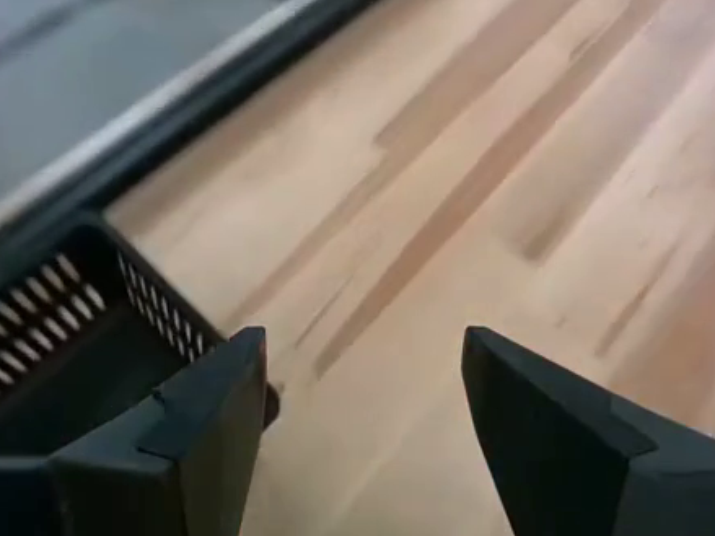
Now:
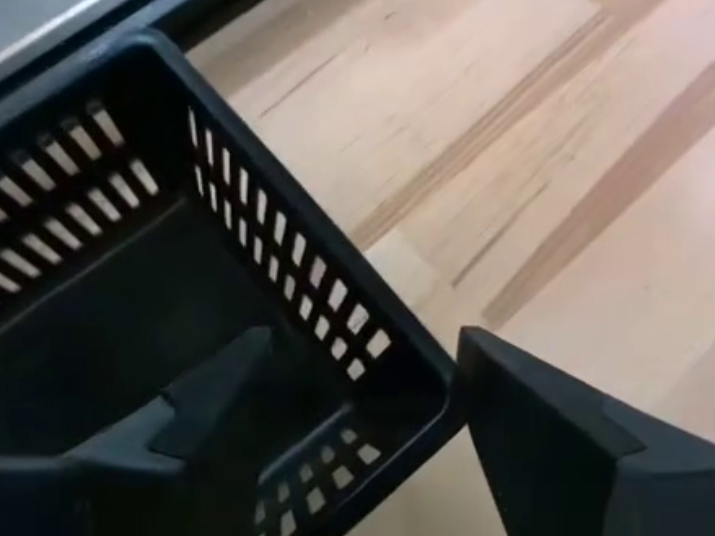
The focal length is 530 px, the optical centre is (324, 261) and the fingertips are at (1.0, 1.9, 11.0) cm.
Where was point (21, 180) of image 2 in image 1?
[16, 307]
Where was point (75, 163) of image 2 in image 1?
[49, 294]
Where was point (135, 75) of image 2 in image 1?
[80, 243]
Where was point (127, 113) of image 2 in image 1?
[80, 260]
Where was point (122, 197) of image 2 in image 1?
[81, 312]
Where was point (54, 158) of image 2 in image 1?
[36, 292]
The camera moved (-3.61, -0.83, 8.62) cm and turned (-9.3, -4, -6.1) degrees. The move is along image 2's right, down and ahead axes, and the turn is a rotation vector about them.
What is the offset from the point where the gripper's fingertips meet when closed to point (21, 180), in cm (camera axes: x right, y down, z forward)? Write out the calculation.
In image 1: (16, 307)
Lens distortion: too large to triangulate
Depth by eye ≈ 12.8 cm
Right of the camera = (x - centre x) · depth / focal length = (21 - 324) · 12.8 / 530 = -7.3 cm
Down from the camera = (y - centre y) · depth / focal length = (180 - 261) · 12.8 / 530 = -2.0 cm
Offset = (right, down, depth) - fingertips = (-7.3, -2.0, 12.8) - (1.0, 1.9, 11.0) = (-8.3, -3.9, 1.8) cm
Between the fingers? no
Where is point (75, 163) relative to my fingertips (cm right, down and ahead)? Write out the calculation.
In image 1: (49, 294)
Lens distortion: small, but the shift is too small to rely on once the turn is undone
Depth by eye ≈ 13.4 cm
Right of the camera = (x - centre x) · depth / focal length = (75 - 324) · 13.4 / 530 = -6.3 cm
Down from the camera = (y - centre y) · depth / focal length = (163 - 261) · 13.4 / 530 = -2.5 cm
Offset = (right, down, depth) - fingertips = (-6.3, -2.5, 13.4) - (1.0, 1.9, 11.0) = (-7.3, -4.4, 2.4) cm
Between the fingers? no
